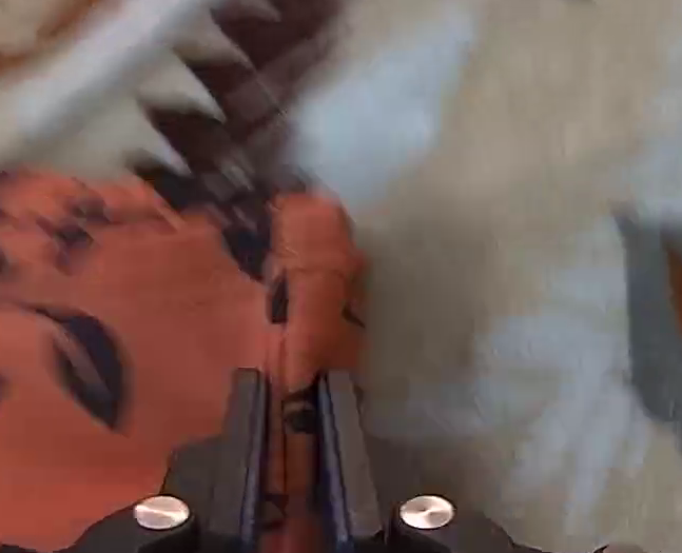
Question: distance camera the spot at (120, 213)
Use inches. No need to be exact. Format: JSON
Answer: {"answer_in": 6}

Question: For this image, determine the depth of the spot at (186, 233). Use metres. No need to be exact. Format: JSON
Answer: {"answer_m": 0.15}

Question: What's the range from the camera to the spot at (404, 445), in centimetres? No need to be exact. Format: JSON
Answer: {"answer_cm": 16}

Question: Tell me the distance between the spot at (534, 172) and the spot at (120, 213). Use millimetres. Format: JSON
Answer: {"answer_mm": 114}

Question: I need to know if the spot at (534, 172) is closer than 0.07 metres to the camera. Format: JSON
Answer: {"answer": false}

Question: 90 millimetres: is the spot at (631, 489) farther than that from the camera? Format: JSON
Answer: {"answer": true}

